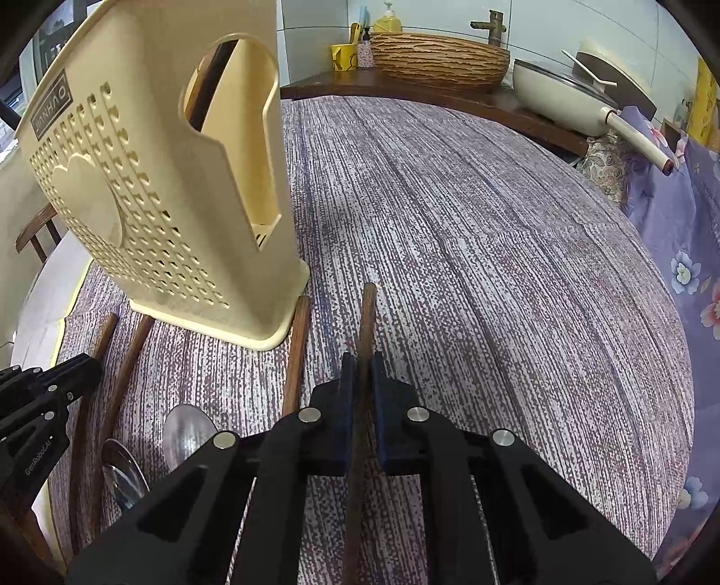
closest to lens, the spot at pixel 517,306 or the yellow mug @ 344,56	the spot at pixel 517,306
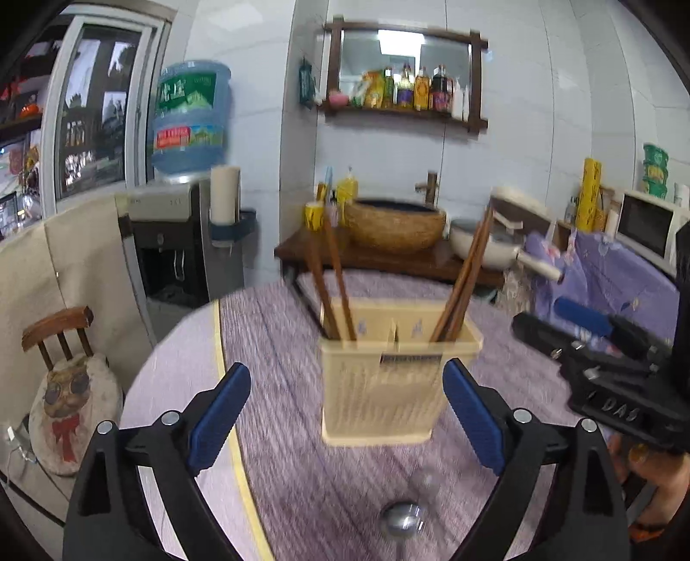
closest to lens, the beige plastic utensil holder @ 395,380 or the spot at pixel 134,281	the beige plastic utensil holder @ 395,380
